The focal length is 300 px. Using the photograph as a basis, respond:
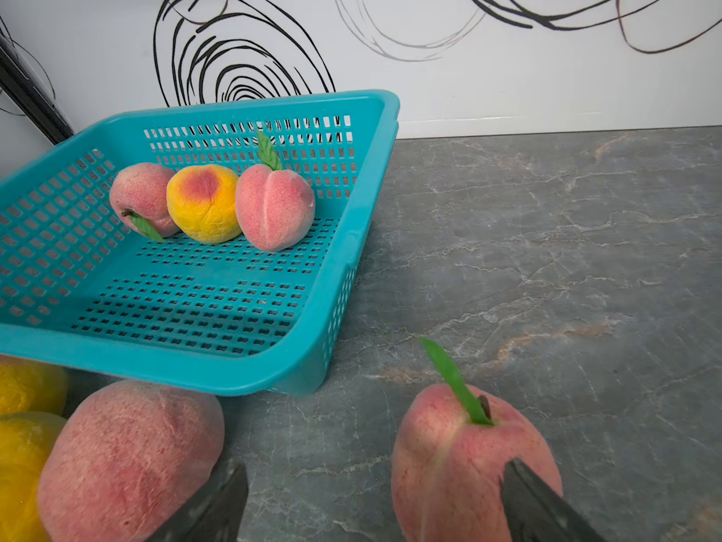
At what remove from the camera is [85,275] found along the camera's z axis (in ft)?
1.08

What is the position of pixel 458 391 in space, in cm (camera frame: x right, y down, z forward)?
(4.4, 5.0, 13.3)

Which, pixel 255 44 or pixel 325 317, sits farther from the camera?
pixel 255 44

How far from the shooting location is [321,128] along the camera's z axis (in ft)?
0.98

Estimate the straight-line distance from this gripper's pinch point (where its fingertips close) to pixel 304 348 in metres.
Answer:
0.04

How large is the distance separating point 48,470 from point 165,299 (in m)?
0.17

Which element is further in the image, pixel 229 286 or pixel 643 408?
pixel 229 286

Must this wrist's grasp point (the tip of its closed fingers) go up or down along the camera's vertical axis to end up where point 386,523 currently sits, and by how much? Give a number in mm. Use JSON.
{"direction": "down", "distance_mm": 77}

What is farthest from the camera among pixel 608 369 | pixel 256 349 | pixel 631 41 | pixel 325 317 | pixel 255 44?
pixel 255 44

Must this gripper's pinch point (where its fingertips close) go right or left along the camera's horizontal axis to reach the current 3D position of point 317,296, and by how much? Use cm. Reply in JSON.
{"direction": "left", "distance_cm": 2.4}

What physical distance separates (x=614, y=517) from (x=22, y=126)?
3.126 feet

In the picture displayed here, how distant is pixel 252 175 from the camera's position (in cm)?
27.1

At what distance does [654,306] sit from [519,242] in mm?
103

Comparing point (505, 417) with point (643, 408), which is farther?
point (643, 408)

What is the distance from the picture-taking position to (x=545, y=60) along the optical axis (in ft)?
1.19

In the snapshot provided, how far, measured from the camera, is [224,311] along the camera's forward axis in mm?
278

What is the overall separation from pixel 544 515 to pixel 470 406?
64mm

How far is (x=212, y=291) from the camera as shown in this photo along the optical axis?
29.7cm

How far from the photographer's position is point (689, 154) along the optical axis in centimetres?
30.2

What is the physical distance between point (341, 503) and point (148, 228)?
12.12 inches

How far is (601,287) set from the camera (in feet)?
0.74

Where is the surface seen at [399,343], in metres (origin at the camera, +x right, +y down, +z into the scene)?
(0.030, 0.052, 0.230)

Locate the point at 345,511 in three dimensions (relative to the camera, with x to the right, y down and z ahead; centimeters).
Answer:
(-0.8, 12.5, 17.0)

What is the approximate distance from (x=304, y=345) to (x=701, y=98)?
530 mm

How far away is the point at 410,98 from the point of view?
435mm

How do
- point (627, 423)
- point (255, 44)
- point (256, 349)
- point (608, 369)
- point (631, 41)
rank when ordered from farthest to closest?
point (255, 44) > point (631, 41) > point (256, 349) > point (608, 369) > point (627, 423)

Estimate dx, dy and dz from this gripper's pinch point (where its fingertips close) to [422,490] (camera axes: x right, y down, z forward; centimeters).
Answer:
(2.0, 3.4, 2.9)
